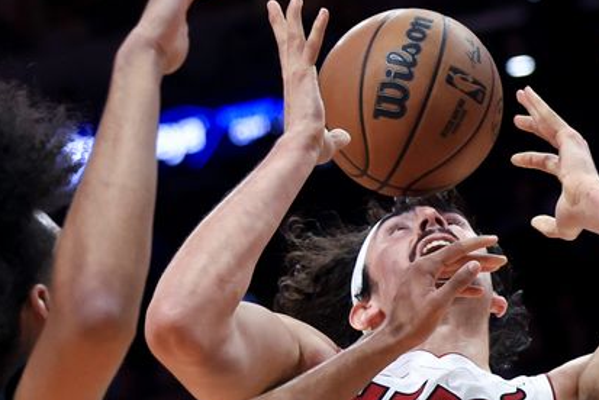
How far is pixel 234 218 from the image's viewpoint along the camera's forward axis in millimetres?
3126

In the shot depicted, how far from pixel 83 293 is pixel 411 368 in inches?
70.4

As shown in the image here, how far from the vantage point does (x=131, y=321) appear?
202cm

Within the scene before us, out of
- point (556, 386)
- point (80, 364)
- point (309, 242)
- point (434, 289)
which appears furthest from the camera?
point (309, 242)

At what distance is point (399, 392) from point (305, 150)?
711 millimetres

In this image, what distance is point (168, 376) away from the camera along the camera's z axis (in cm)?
1084

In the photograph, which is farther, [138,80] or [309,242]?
[309,242]

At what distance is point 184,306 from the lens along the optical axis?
3107 mm

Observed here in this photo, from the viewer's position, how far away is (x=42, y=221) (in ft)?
7.64

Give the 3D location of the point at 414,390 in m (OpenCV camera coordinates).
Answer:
(0.27, 0.45, 3.56)

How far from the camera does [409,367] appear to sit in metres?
3.67

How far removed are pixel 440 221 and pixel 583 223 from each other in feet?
1.38

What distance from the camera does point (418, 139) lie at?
382cm

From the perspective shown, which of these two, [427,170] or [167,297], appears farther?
[427,170]

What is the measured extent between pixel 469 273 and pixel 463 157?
3.12 ft

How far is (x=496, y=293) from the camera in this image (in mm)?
4123

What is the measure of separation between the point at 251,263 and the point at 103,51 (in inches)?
406

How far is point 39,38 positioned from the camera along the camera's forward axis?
14054 millimetres

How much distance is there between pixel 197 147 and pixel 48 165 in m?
9.77

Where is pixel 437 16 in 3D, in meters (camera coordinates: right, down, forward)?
(0.37, -0.49, 4.05)

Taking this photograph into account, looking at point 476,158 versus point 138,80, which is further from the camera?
point 476,158

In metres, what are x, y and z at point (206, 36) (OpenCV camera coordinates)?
(-0.79, -1.39, 12.98)

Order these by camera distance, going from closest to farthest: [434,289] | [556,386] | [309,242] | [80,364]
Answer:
[80,364]
[434,289]
[556,386]
[309,242]
